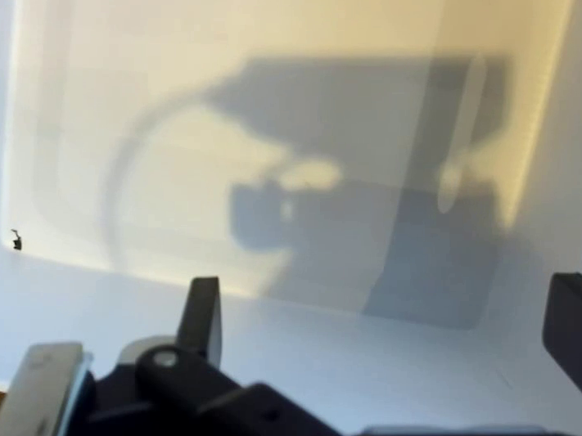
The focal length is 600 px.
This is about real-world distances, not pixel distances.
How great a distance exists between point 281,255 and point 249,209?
1.59 inches

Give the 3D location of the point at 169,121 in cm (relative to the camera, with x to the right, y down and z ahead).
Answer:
(-8.2, -6.5, 40.4)

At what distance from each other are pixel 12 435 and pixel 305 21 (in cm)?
34.3

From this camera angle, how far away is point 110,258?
0.425m

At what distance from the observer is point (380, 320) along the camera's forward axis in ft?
1.430

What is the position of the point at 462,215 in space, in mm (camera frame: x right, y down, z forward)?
(120, -2, 421)

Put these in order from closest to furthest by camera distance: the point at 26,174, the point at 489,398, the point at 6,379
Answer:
the point at 6,379
the point at 489,398
the point at 26,174

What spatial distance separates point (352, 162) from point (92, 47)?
0.616ft

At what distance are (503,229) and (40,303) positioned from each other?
1.018 ft

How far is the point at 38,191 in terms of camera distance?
16.28 inches

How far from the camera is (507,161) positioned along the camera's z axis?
1.354 feet

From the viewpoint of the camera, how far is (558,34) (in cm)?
39.5

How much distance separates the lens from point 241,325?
0.390 meters

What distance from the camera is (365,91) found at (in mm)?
401

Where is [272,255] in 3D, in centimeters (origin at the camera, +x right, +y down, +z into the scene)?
(-1.3, 2.7, 42.5)

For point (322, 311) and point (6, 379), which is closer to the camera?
point (6, 379)

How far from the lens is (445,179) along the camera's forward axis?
1.361 ft

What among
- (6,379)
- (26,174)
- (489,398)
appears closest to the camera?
(6,379)

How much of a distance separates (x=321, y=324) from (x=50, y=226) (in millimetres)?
202

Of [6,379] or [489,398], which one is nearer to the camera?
[6,379]

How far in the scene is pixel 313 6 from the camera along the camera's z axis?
0.389 m

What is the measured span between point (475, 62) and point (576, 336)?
0.288m
